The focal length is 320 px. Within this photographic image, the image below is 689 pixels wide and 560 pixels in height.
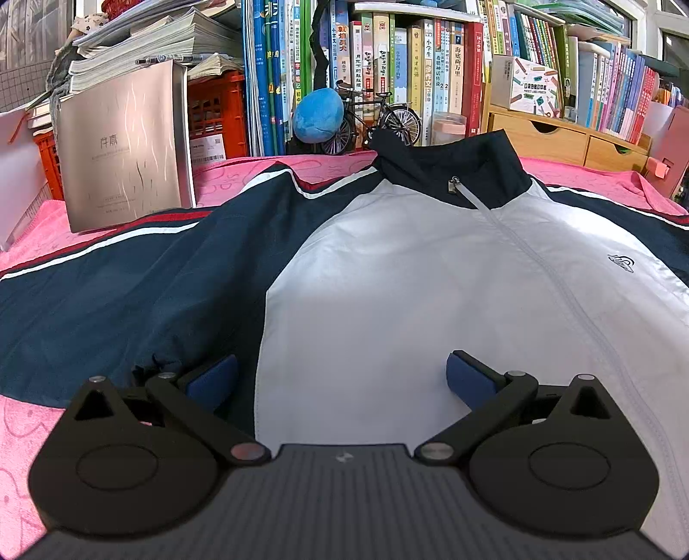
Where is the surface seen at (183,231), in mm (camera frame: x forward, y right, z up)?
(246, -135, 42)

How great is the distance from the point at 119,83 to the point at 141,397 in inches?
12.08

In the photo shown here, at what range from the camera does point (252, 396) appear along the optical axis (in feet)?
0.426

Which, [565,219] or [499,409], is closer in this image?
[499,409]

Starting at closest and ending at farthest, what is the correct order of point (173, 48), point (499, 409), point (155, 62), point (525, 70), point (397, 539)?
point (397, 539), point (499, 409), point (155, 62), point (173, 48), point (525, 70)

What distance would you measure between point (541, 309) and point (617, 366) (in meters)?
0.064

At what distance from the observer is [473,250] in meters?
0.224

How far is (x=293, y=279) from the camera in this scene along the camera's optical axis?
0.632 ft

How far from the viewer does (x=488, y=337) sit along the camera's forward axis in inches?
6.30

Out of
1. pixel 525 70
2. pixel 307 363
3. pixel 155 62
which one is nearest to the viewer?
pixel 307 363

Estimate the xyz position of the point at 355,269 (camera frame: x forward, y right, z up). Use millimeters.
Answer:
(205, 7, 8)

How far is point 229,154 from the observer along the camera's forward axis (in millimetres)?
395

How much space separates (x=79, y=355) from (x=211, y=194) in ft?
0.775

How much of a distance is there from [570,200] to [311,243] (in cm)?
30.0

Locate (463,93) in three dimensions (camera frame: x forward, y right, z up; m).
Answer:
(0.424, 0.187, 0.295)

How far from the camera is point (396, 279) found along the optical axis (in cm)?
19.8

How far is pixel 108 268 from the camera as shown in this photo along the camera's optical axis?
0.705 ft

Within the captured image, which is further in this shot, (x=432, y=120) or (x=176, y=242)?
(x=432, y=120)

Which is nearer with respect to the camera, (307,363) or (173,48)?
(307,363)

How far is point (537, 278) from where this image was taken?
19.9 cm

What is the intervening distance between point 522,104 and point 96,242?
1.983ft

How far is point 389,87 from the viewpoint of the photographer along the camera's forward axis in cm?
41.7

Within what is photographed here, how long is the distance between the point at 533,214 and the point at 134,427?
12.86 inches
